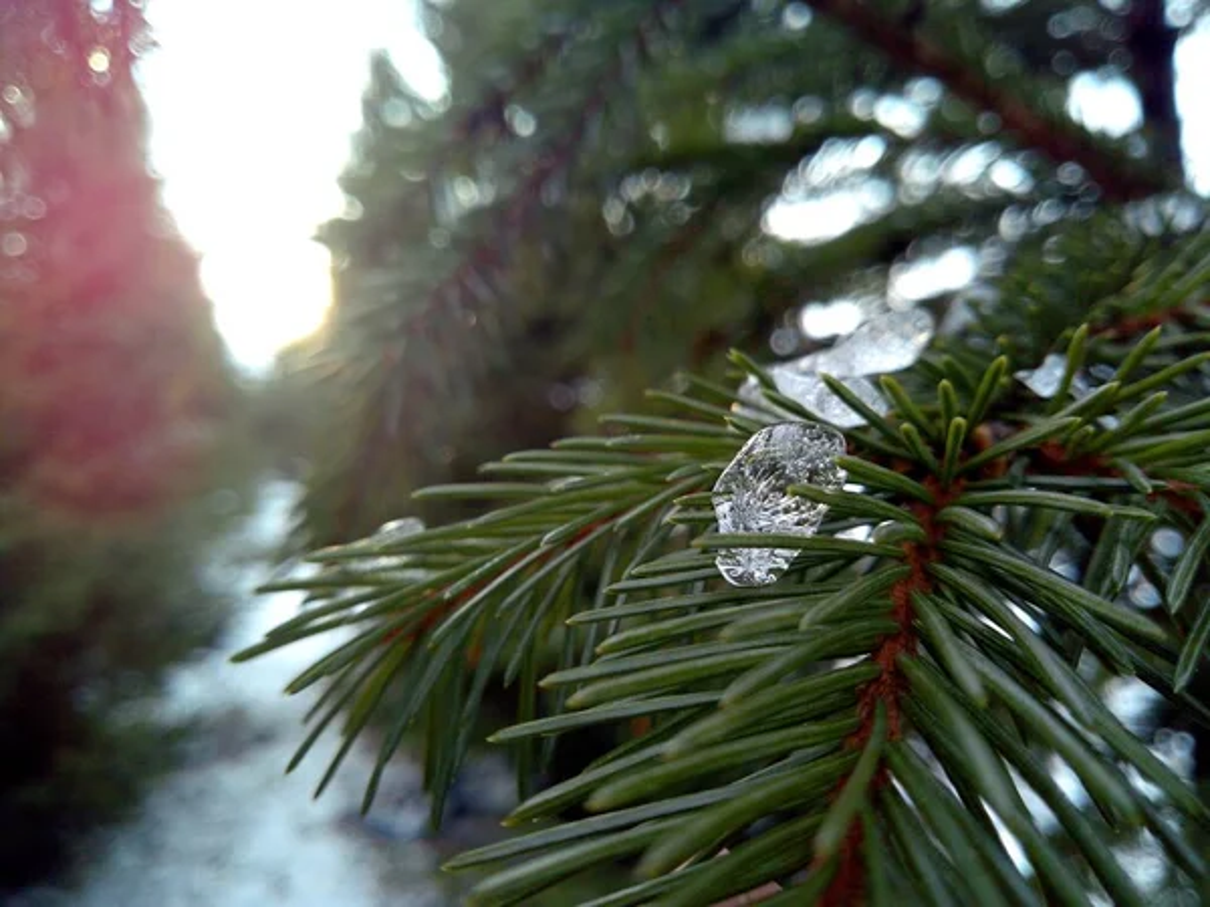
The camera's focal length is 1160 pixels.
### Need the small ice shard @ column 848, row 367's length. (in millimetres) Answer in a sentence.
It comes to about 18 millimeters.

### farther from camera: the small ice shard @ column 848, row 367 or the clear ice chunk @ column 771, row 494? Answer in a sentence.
The small ice shard is more distant.

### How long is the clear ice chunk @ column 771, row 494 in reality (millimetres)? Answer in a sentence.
It measures roughly 11 millimeters.

